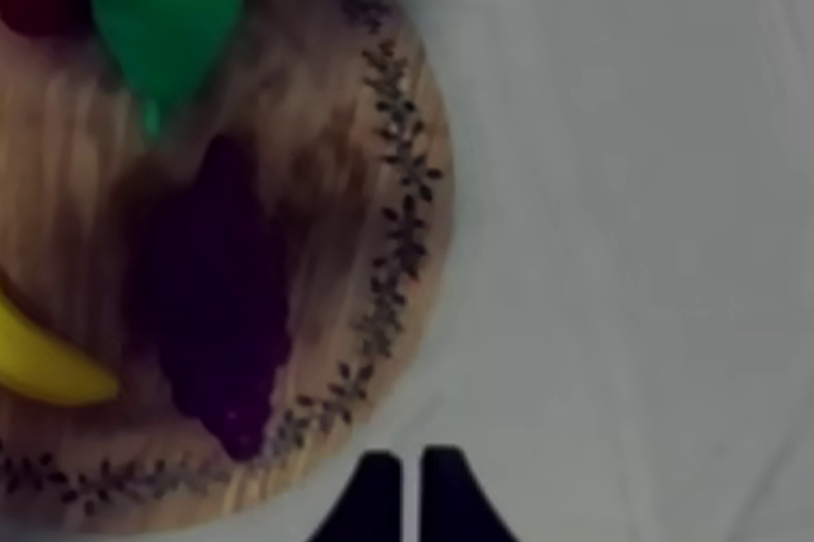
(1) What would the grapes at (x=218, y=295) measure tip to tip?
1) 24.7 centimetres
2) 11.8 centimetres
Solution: 2
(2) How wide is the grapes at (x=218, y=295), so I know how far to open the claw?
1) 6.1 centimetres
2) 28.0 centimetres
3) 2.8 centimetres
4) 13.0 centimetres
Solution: 1
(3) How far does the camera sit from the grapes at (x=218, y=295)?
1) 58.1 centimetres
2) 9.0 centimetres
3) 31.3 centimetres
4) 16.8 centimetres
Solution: 3
